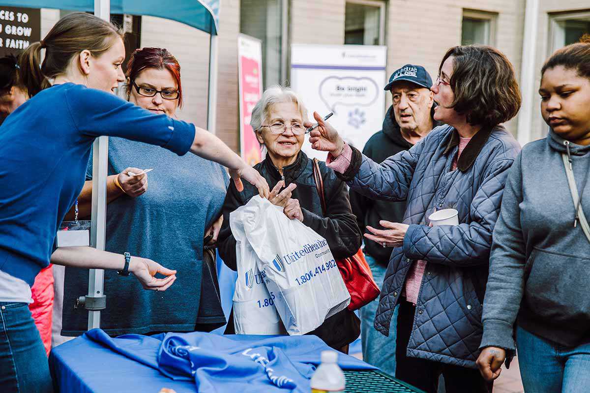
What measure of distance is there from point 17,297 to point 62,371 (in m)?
0.33

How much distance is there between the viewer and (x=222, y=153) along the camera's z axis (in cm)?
203

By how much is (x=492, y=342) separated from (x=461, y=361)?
0.87 ft

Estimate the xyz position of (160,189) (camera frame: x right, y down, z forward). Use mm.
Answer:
(-595, -33, 2754)

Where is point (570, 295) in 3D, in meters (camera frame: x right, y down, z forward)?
(0.83, 0.30, 1.88)

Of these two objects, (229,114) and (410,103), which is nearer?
(410,103)

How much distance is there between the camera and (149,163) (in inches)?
111

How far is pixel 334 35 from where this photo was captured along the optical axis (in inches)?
310

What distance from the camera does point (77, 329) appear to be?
2742 mm

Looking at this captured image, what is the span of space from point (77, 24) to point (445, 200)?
1467 mm

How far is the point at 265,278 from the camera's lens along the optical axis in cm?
241

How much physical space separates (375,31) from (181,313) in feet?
21.1

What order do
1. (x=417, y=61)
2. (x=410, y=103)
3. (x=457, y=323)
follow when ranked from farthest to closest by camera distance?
(x=417, y=61) > (x=410, y=103) > (x=457, y=323)

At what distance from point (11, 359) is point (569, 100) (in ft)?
5.97

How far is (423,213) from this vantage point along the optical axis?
8.06 feet

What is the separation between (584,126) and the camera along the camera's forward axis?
1930 millimetres

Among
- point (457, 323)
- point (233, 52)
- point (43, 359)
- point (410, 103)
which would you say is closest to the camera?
point (43, 359)

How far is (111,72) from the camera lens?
7.30 feet

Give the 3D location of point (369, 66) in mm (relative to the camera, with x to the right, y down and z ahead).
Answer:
(867, -1501, 7223)

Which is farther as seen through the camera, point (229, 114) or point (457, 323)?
point (229, 114)

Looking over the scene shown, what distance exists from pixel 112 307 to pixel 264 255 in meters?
0.82

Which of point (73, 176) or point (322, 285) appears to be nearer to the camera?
point (73, 176)

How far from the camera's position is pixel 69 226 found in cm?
250
